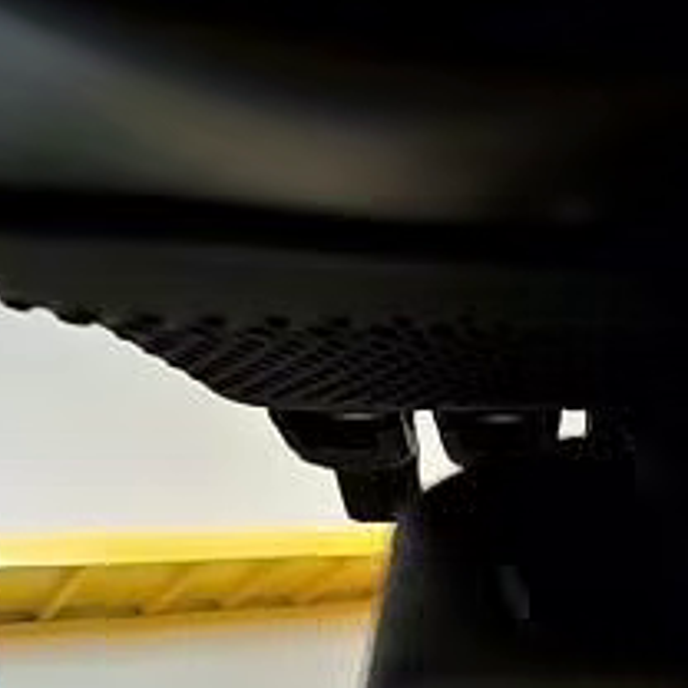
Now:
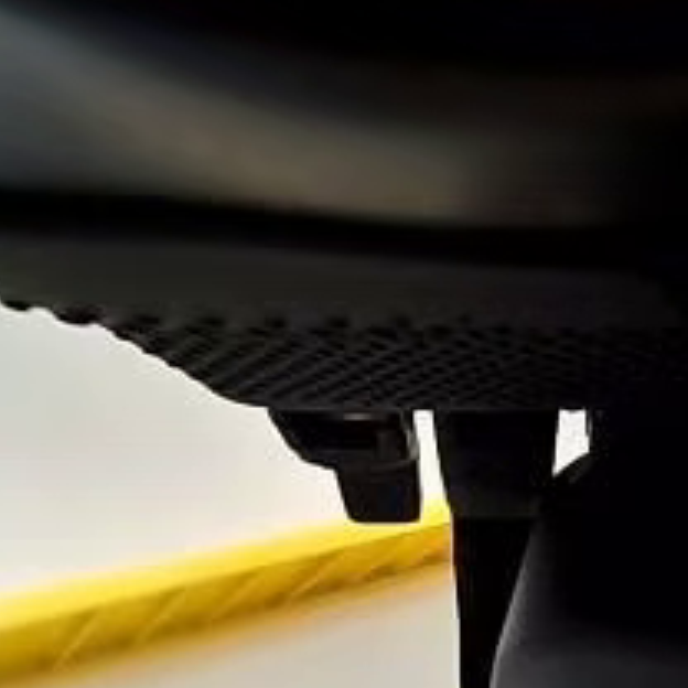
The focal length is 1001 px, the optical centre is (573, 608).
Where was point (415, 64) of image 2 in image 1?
on the gripper
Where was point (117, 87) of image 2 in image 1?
on the gripper
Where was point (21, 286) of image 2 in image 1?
on the gripper
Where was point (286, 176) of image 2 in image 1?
on the gripper
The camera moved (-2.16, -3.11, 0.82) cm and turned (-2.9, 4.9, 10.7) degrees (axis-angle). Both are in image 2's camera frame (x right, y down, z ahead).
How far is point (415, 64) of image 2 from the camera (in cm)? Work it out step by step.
In image 1: it moves with the camera, so can't triangulate
Depth ≈ 5.0 cm
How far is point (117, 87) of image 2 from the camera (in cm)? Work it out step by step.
In image 1: it moves with the camera, so can't triangulate
Depth ≈ 5.3 cm
